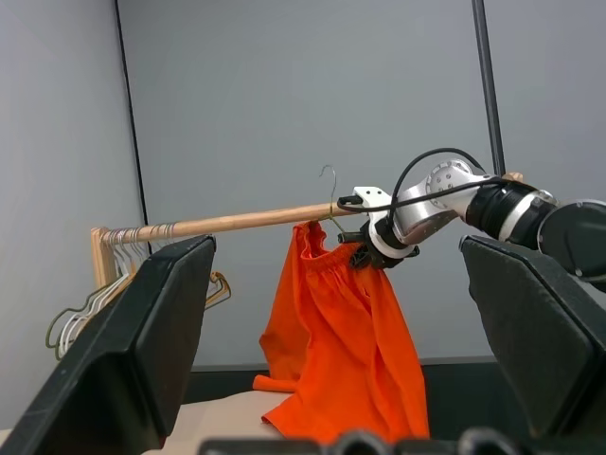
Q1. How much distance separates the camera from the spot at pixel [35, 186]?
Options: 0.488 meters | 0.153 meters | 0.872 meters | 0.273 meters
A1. 0.872 meters

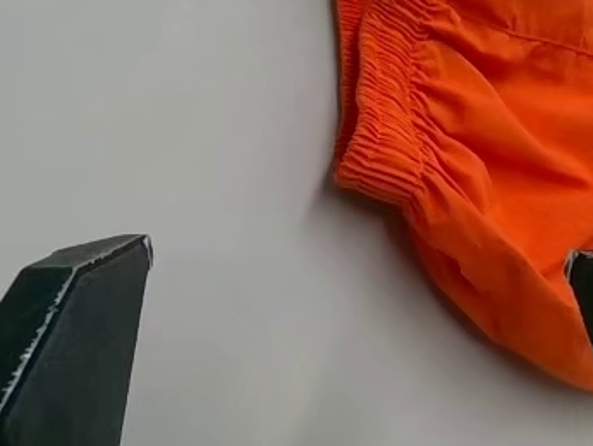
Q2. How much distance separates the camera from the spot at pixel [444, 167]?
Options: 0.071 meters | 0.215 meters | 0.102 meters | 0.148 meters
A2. 0.215 meters

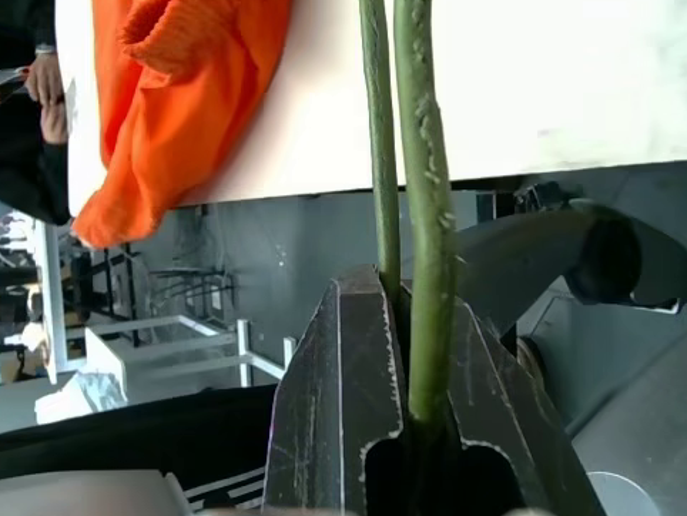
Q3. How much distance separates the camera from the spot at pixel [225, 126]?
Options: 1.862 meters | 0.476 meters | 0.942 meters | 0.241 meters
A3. 0.241 meters

